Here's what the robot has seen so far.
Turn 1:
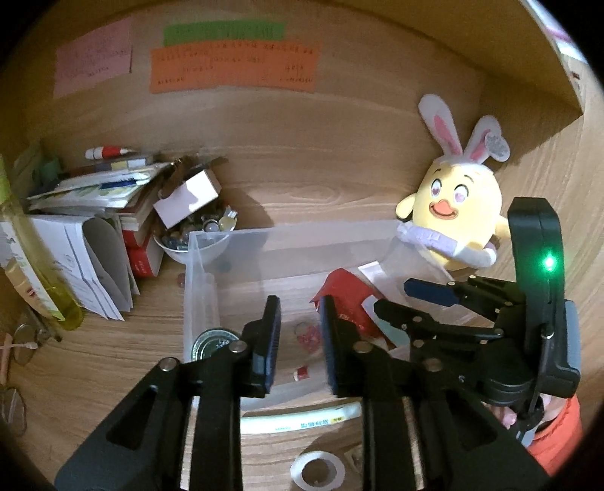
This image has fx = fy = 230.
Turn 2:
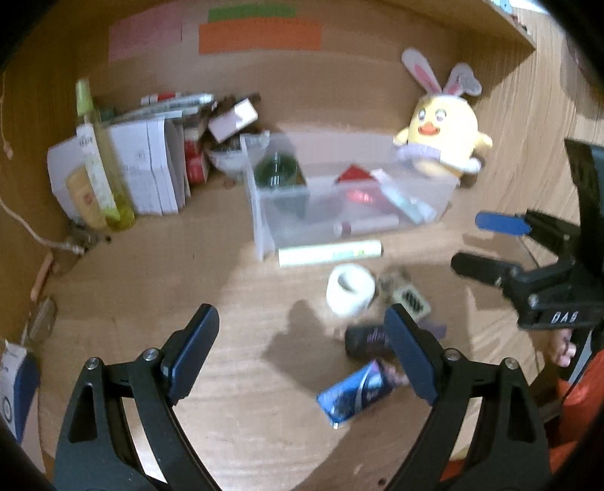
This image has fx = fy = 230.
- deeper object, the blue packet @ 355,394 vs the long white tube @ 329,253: long white tube
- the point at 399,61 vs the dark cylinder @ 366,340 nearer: dark cylinder @ 366,340
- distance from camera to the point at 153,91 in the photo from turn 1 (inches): 7.6
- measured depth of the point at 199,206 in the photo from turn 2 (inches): 11.7
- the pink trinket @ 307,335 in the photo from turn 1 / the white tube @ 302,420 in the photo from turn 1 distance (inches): 3.6
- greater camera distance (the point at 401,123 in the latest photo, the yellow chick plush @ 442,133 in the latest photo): point at 401,123 in the latest photo
